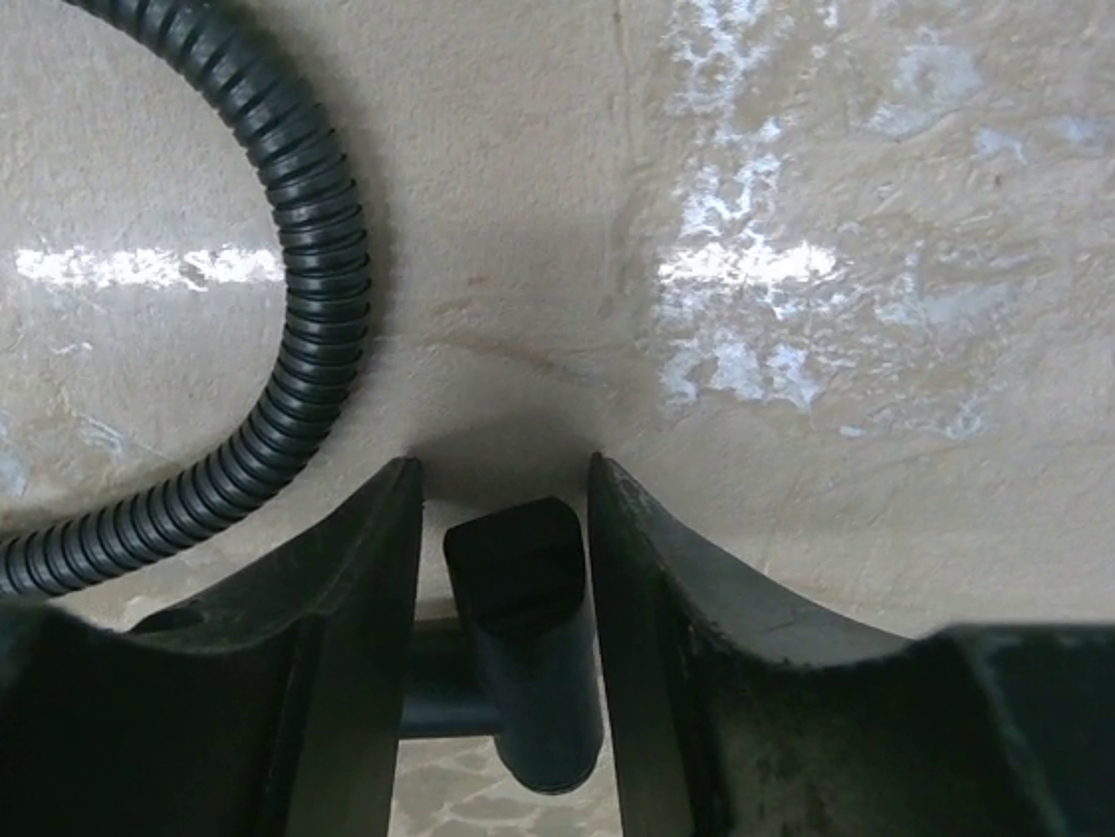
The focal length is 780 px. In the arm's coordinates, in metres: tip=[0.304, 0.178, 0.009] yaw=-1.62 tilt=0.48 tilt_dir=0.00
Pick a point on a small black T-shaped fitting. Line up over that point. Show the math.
Small black T-shaped fitting: at (524, 627)
Where the gripper would land: (502, 473)
Error right in the image ≈ 0.004 m
Error up in the image ≈ -0.018 m
Image right, in the arm's axes = (cos(yaw), sin(yaw)) = (cos(-1.62), sin(-1.62)) = (-0.049, -0.999)
Image up, in the arm's axes = (-sin(yaw), cos(yaw)) = (0.999, -0.049)
Move = error right * image right + error up * image up = 0.004 * (-0.049, -0.999) + (-0.018) * (0.999, -0.049) = (-0.018, -0.003) m
Goal = tip + move = (0.304, 0.178) + (-0.018, -0.003) = (0.286, 0.175) m
Length of the move = sqrt((-0.018)^2 + (-0.003)^2) = 0.018 m
Lined up before moving (within 0.02 m)? 0.018 < 0.02, so yes
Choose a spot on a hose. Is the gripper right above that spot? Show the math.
Hose: at (306, 290)
Where the gripper would land: (502, 473)
Error right in the image ≈ -0.031 m
Error up in the image ≈ 0.040 m
Image right, in the arm's axes = (cos(yaw), sin(yaw)) = (cos(-1.62), sin(-1.62)) = (-0.049, -0.999)
Image up, in the arm's axes = (-sin(yaw), cos(yaw)) = (0.999, -0.049)
Move = error right * image right + error up * image up = -0.031 * (-0.049, -0.999) + 0.040 * (0.999, -0.049) = (0.041, 0.029) m
Goal = tip + move = (0.304, 0.178) + (0.041, 0.029) = (0.345, 0.207) m
Length of the move = sqrt(0.041^2 + 0.029^2) = 0.050 m
Lined up (within 0.02 m)? 0.050 >= 0.02, so no
